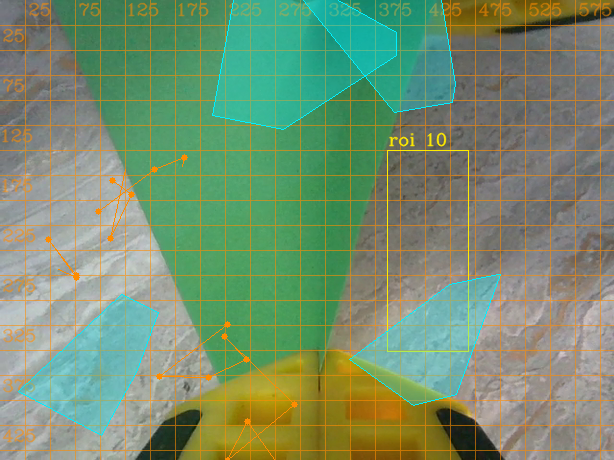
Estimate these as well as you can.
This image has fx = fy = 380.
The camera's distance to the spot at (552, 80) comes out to 12.8 cm.
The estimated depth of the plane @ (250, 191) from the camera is 10.7 cm.
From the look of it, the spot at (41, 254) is 10.1 cm from the camera.
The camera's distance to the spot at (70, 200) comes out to 10.3 cm.
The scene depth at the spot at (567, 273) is 12.4 cm.
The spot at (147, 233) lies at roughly 10.6 cm from the camera.
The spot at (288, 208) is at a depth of 10.8 cm.
